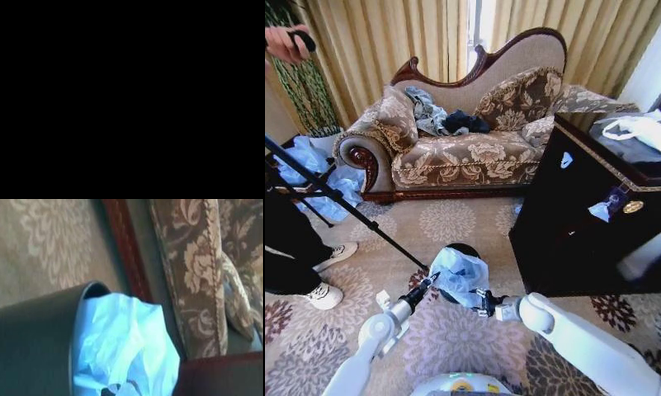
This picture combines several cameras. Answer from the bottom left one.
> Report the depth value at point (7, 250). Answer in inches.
approx. 20.9 inches
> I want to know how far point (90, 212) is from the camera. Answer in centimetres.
approx. 96.8 centimetres
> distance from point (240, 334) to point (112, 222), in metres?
approx. 0.860 metres
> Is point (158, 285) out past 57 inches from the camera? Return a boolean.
false
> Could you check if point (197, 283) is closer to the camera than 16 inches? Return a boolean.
false
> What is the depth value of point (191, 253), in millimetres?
approx. 929 millimetres
